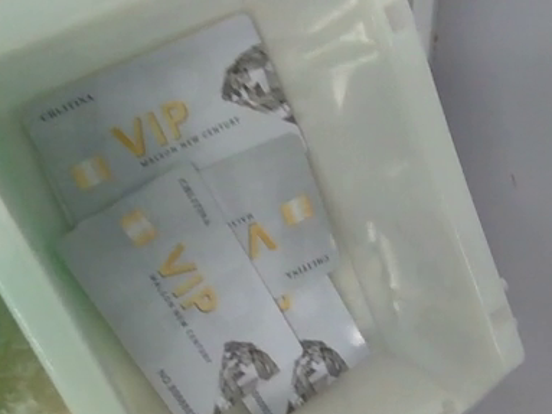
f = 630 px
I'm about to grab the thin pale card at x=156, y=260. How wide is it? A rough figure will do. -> Around 5 cm.
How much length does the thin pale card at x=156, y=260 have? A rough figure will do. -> Around 9 cm.
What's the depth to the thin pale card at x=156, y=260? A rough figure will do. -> Around 22 cm.
